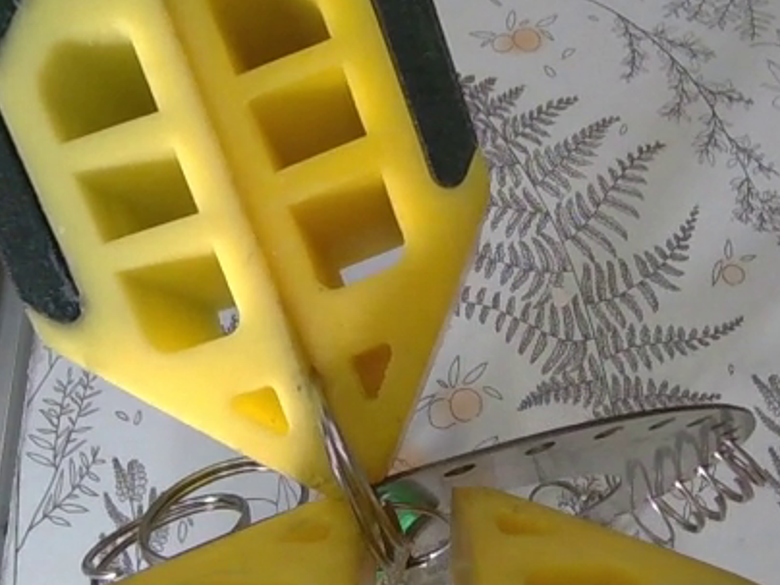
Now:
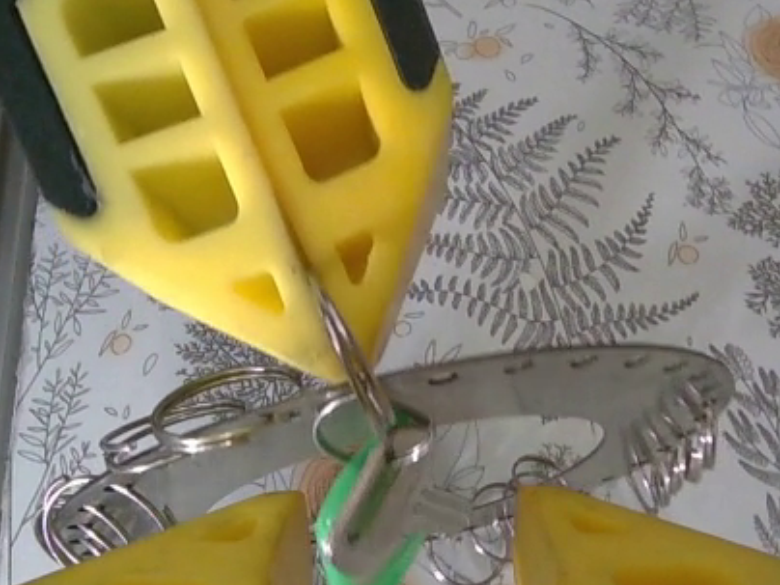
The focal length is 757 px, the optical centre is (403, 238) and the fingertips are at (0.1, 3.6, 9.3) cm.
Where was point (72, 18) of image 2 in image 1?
[52, 94]
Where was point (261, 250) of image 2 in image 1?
[264, 363]
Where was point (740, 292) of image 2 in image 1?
out of view
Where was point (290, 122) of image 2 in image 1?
[301, 217]
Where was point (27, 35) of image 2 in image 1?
[0, 115]
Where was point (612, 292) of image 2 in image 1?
[650, 312]
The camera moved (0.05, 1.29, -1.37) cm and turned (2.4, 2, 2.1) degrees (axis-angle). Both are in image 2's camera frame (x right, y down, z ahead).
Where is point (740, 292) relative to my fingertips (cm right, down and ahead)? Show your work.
Match in image 1: out of view, so can't triangulate
Depth ≈ 25.8 cm
Right of the camera = (x - centre x) * depth / focal length = (740 - 403) * 25.8 / 757 = 11.5 cm
Down from the camera = (y - centre y) * depth / focal length = (292 - 238) * 25.8 / 757 = 1.8 cm
From the fingertips = (right, down, depth) - fingertips = (11.5, 1.8, 25.8) - (0.1, 3.6, 9.3) = (11.4, -1.8, 16.5) cm
Would closing now pinch that exact spot? no
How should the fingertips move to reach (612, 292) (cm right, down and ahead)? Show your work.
Match in image 1: (650, 312)
Lens distortion: small
Without the rotation = (650, 312) rotated by (-2.4, -2, -2.1) degrees = (625, 335)
Disparity in y = 335 - 292 = 43 px
Pixels from centre = 335 - 238 = 97 px
Depth = (focal length * move down - pixels from centre * move ahead) / disparity = (757 * 1.29 - 97 * (-1.37)) / 43 = (976.53 - (-132.89)) / 43 = 1109.42 / 43 = 25.8 cm
Right of the camera = (x - centre x) * depth / focal length = (612 - 403) * 25.8 / 757 = 7.1 cm
Down from the camera = (y - centre y) * depth / focal length = (292 - 238) * 25.8 / 757 = 1.8 cm
From the fingertips = (right, down, depth) - fingertips = (7.1, 1.8, 25.8) - (0.1, 3.6, 9.3) = (7.0, -1.8, 16.5) cm
Would closing now pinch that exact spot? no
